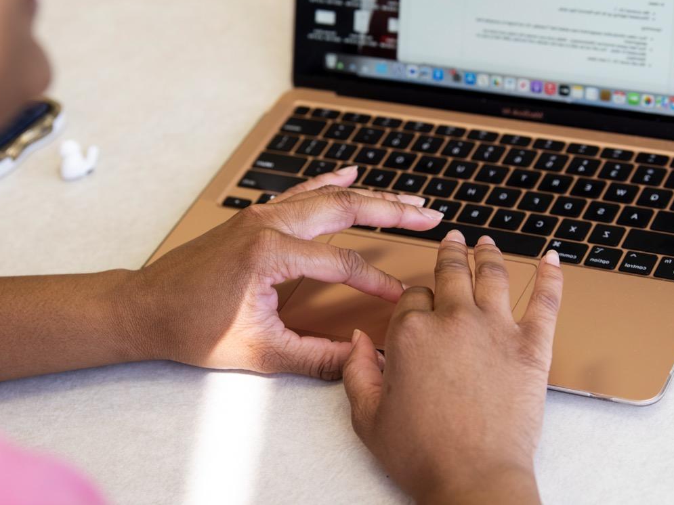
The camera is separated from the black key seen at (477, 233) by 0.89 metres.
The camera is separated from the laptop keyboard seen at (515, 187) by 0.93 metres.
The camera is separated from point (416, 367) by 0.76 metres.
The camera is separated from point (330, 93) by 1.03 metres.
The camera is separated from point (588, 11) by 0.95 metres.
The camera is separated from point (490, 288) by 0.79 metres.
